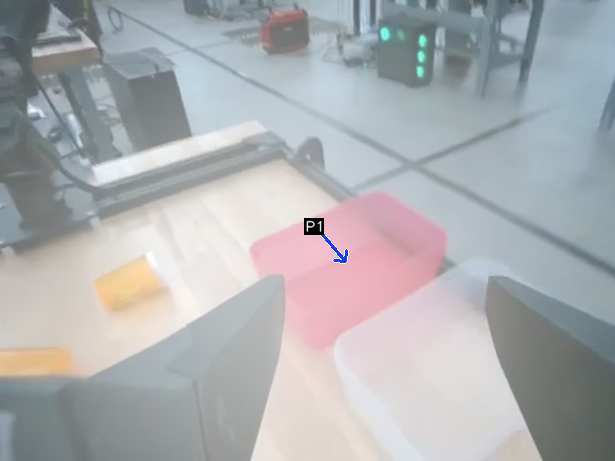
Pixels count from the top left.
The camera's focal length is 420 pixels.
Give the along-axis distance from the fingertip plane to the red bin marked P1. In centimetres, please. 37.1
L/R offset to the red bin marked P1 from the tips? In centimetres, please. left 1.0
